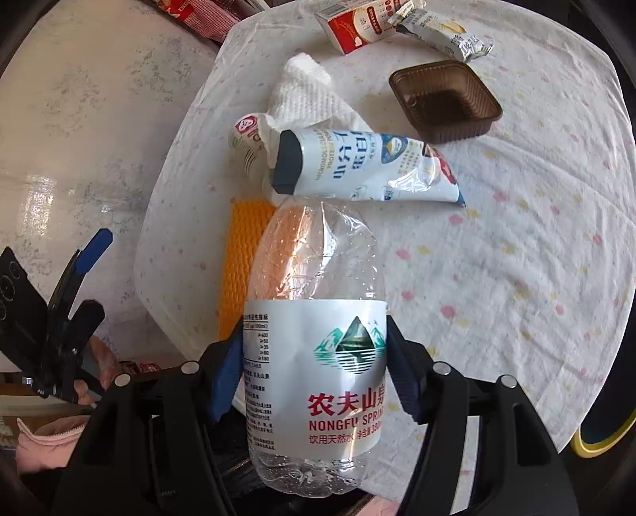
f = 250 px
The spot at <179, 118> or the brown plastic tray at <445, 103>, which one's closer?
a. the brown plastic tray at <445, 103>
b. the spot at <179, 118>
a.
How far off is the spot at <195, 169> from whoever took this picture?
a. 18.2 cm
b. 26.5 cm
b.
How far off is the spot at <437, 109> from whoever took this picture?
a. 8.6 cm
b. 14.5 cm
b.
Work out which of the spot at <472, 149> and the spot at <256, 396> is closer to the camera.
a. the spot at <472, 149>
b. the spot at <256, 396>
b.
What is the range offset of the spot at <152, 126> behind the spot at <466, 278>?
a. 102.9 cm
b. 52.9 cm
b.
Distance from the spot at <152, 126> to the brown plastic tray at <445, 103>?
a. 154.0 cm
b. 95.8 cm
b.
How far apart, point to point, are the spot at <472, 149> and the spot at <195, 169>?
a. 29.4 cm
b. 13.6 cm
a.
